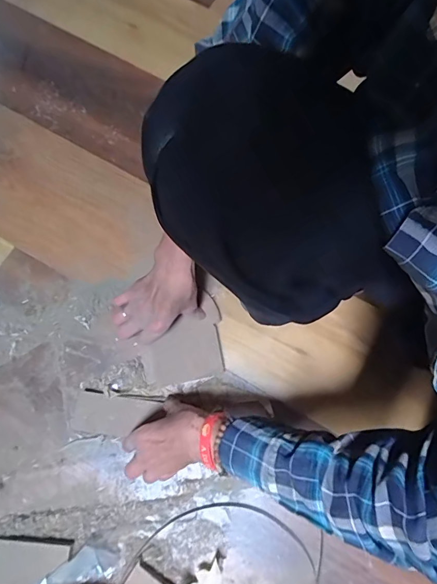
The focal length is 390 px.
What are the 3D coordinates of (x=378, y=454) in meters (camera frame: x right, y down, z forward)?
(0.140, 0.137, 0.345)

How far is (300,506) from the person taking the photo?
15.02 inches

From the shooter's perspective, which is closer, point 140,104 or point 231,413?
point 231,413

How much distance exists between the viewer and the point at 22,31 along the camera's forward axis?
2.419 ft

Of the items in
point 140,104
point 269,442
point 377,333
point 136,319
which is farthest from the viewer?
point 140,104

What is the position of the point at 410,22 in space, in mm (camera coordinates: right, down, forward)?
(96, -134, 175)

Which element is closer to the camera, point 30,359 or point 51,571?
point 51,571

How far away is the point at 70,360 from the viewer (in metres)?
0.610

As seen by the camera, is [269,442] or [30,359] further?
[30,359]

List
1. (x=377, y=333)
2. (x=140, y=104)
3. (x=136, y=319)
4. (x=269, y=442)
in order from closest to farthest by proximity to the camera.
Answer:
(x=269, y=442), (x=136, y=319), (x=377, y=333), (x=140, y=104)

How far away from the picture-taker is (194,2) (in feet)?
2.469

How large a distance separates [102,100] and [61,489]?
627mm

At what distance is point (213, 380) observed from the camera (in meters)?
0.596

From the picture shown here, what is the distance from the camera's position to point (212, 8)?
75.2cm

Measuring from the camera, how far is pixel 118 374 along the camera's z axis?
0.599m

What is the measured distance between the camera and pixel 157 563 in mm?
550

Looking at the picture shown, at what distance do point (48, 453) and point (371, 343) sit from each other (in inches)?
19.35

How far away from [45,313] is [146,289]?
205 millimetres

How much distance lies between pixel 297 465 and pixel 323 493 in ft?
0.105

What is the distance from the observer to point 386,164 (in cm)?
22.5

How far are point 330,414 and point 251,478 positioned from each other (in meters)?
0.217

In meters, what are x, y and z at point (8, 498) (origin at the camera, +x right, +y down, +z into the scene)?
(-0.276, 0.269, 0.575)

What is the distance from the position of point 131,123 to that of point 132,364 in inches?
16.41
